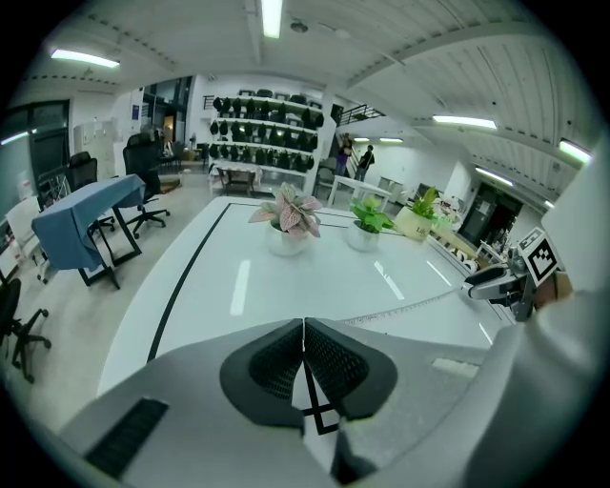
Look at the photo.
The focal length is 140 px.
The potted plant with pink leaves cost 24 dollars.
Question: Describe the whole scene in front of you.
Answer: A closed gripper with dark fingers points over a white table that holds a few potted plants. To the left are black office chairs and a table covered with a blue cloth, and at the back are shelves filled with rows of dark items. A couple of people stand in the background under a white ceiling with bright strip lights.

Question: The point located at (410, 306) to the surface at (315, 136), how far in m? Leave out the unit.
Answer: 3.04

Question: Is the point located at (410, 306) nearer the camera than the surface at (231, 170), or is it the reverse?
Answer: point located at (410, 306)

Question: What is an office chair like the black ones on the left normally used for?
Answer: It is used for sitting on, usually while working at a desk.

Question: Where along the depth axis is the surface at (229, 189), counting from the camera in m? Leave out the unit.
Answer: 2.27

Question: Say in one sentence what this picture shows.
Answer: A wide-angle view from above a gripper shows a white table with potted plants on it, in a large bright room with office chairs, shelves and people in the background.

Question: camera to the surface at (308, 308) distance pls
I need it in m. Leave out the unit.
Answer: 0.15

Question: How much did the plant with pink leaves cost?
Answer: It cost 24 dollars.

